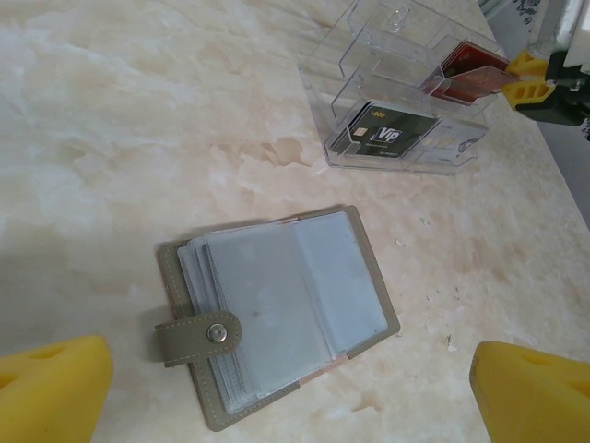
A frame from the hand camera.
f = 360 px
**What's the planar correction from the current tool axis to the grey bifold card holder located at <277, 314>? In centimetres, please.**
Move 1 centimetre to the left and 7 centimetres down.

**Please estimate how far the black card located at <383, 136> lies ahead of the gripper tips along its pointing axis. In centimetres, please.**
Roughly 25 centimetres ahead of the tips.

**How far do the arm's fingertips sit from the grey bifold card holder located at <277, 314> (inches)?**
Close to 5 inches.

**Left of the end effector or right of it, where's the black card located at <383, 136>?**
Right, judging by the image.

